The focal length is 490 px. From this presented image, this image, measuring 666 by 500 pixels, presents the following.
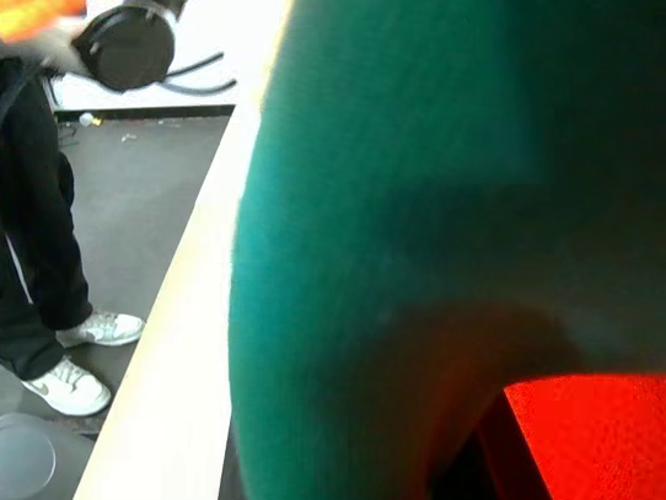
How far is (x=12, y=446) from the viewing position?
1.021 ft

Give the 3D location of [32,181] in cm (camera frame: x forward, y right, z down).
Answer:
(89.0, -57.2, -13.1)

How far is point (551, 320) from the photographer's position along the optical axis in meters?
0.067

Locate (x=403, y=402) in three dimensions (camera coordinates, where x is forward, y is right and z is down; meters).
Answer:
(0.062, 0.009, 0.019)

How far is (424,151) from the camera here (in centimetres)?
5.2

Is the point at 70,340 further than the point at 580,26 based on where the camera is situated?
Yes

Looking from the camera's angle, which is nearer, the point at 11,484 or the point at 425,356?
the point at 425,356

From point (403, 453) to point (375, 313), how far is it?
0.070 ft

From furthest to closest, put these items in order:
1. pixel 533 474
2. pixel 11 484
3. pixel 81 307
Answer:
1. pixel 81 307
2. pixel 11 484
3. pixel 533 474

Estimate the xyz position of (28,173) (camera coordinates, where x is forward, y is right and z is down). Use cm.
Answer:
(87.8, -57.2, -14.3)

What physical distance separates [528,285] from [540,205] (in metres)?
0.011

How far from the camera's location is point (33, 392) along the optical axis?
1.059 metres

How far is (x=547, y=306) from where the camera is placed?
65 millimetres

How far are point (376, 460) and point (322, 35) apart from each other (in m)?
0.050

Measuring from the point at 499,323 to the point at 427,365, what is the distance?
1.2 centimetres

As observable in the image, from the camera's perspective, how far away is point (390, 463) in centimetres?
6.2

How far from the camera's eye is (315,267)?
0.054 m

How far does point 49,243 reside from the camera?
96.9cm

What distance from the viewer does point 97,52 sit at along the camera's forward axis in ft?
0.988

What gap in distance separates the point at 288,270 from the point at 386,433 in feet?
0.081

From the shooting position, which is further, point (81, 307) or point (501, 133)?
point (81, 307)

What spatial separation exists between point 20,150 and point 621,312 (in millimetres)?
1011

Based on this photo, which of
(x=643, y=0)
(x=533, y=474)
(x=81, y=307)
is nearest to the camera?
(x=643, y=0)
